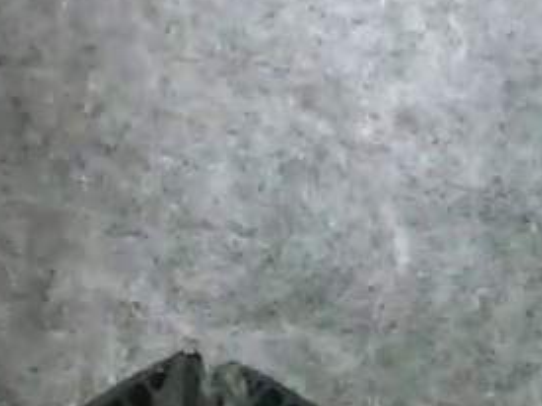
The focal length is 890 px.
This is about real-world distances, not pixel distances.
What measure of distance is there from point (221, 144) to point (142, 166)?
1.3 cm

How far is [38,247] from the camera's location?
14.0 centimetres

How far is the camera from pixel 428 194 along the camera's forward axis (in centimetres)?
13.9

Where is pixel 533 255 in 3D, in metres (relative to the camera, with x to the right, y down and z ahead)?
(0.040, 0.008, 0.137)

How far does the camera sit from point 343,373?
0.135m

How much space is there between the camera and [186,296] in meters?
0.138

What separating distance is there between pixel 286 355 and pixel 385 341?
0.015m

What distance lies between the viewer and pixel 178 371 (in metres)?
0.123

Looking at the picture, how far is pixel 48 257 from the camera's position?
14.0 centimetres

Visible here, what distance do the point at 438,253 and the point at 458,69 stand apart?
0.029m

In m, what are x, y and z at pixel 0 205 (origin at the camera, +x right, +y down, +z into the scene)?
(-0.043, 0.001, 0.142)

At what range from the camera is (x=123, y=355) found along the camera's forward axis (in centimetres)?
13.7

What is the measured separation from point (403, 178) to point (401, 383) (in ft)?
0.104

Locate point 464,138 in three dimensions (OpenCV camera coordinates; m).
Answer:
(0.030, -0.010, 0.140)

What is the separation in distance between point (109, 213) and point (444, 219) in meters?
0.053

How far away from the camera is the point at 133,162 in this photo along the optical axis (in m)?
0.142

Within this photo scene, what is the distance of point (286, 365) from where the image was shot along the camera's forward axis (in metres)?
0.135

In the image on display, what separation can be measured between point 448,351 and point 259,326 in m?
0.029
